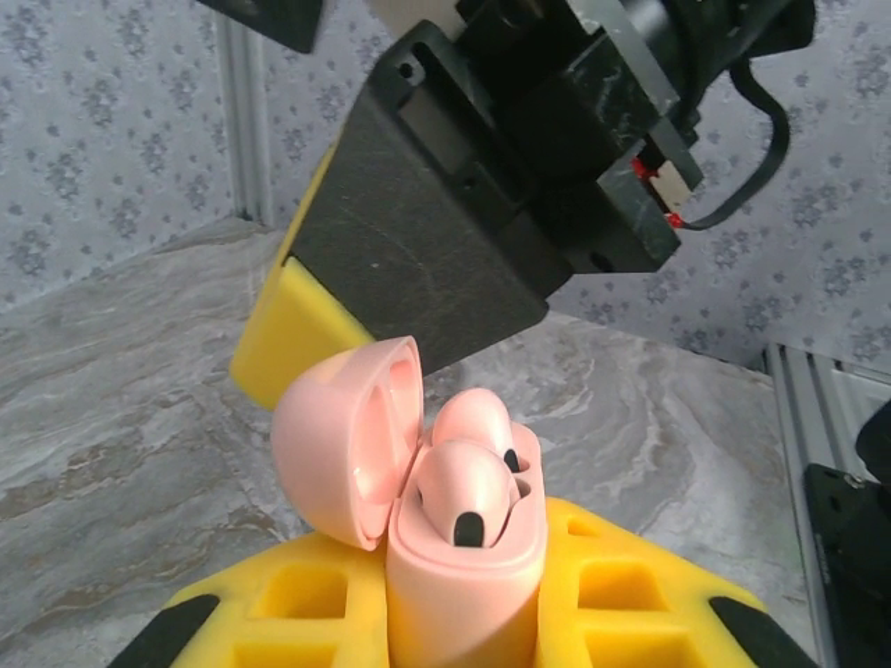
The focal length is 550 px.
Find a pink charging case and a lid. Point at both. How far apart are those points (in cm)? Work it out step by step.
Pink charging case: pixel (467, 592), depth ~ 5.6 cm
Lid: pixel (341, 446), depth ~ 5.7 cm
Gap across the image ~ 2.0 cm
Depth gap = 5.7 - 5.6 = 0.1 cm
Distance = sqrt(gap across the image**2 + depth gap**2) = sqrt(2.0**2 + 0.1**2) = 2.0 cm
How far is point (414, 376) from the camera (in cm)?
8.2
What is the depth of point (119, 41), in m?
0.573
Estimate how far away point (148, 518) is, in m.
0.351
